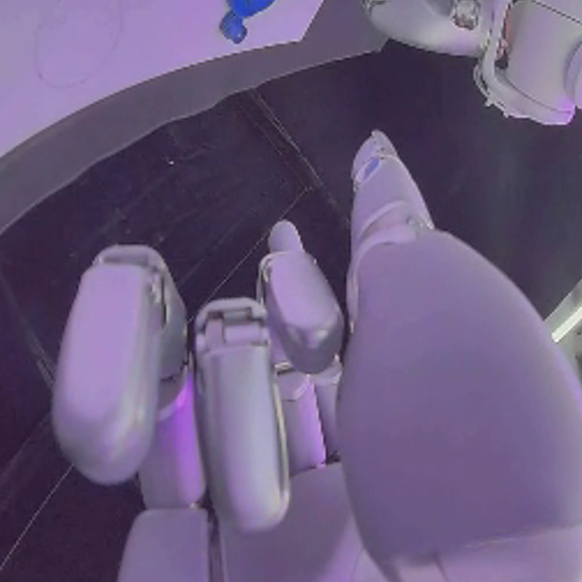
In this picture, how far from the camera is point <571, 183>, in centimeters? 75.7
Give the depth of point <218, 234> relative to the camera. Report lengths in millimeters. 851
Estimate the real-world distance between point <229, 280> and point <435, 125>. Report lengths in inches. 29.2
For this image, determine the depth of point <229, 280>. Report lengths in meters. 0.846
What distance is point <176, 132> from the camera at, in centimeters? 84.5
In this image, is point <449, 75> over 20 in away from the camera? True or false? True
